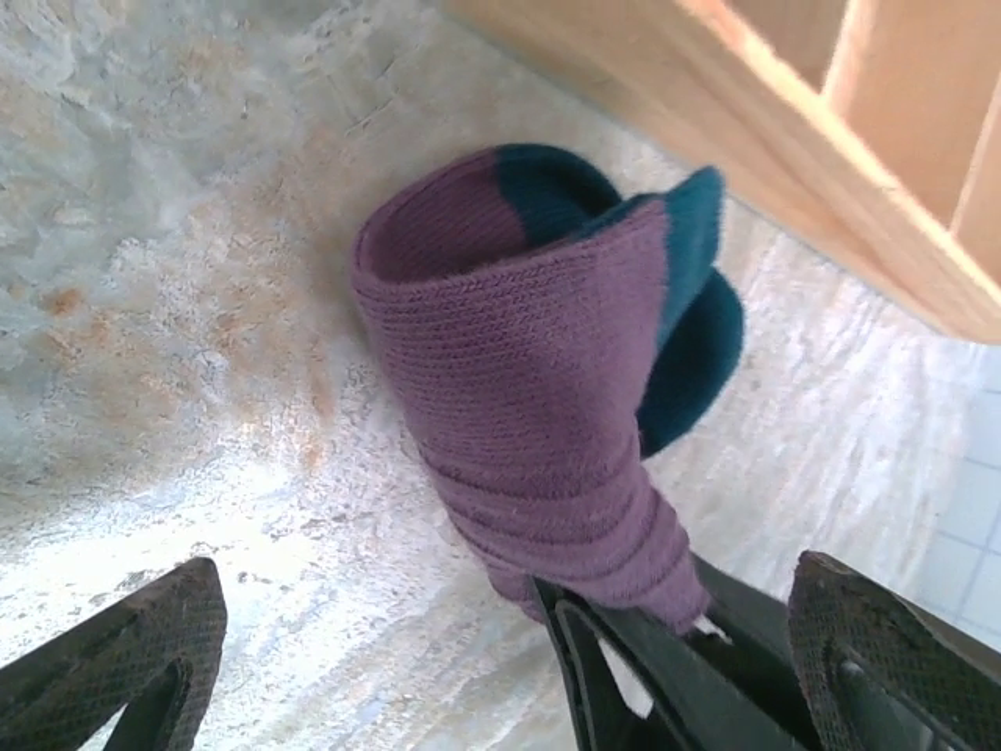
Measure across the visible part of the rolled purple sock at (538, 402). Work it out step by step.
Physical size ≈ 11.6 cm
Edge pixels: (520, 606), (561, 149)
Size in the image = sqrt((561 - 520)^2 + (606 - 149)^2) = 459 px
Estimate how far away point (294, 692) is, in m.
0.147
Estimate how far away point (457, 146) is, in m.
0.139
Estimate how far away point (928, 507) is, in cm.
45.8
